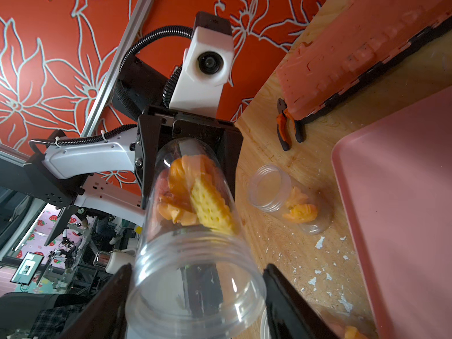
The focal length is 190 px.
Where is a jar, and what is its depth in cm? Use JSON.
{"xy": [276, 193], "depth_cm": 26.0}
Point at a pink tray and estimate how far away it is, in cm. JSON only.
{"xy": [407, 164], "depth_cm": 25.3}
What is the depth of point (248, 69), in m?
0.665
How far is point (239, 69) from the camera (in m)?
0.662
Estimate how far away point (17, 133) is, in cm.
66.7
